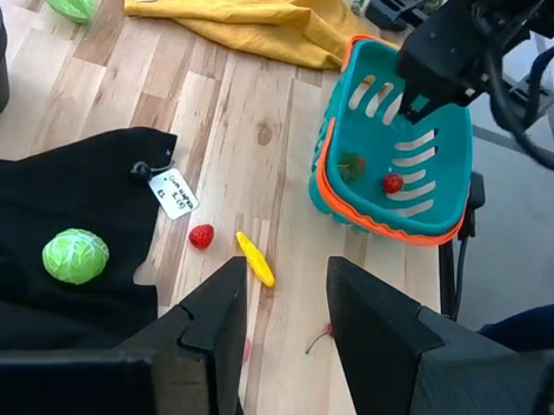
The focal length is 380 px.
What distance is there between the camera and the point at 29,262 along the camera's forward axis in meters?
0.323

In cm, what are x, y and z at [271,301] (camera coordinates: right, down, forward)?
(-0.7, 10.0, 40.3)

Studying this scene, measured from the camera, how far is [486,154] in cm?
188.8

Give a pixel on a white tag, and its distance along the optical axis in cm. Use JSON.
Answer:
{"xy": [172, 194], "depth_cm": 40.2}

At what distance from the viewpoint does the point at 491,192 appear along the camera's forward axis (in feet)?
5.929

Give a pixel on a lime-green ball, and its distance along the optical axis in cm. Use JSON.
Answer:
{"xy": [74, 254], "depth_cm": 31.1}

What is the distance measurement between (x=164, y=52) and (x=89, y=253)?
10.79 inches

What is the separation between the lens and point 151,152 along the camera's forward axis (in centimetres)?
40.6

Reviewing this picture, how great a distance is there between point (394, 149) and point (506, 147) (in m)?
1.740

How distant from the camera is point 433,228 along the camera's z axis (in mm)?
390

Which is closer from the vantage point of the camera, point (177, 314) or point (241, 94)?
point (177, 314)

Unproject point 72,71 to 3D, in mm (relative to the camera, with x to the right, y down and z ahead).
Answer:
(-230, -153, 415)

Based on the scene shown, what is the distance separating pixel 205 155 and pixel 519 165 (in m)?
1.987

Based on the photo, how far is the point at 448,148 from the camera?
46.3 cm

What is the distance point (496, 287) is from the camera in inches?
63.72

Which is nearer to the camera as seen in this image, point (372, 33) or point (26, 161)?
point (26, 161)

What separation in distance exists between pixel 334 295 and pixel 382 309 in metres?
0.025

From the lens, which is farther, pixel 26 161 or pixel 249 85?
pixel 249 85

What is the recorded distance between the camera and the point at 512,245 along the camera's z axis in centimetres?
173.5
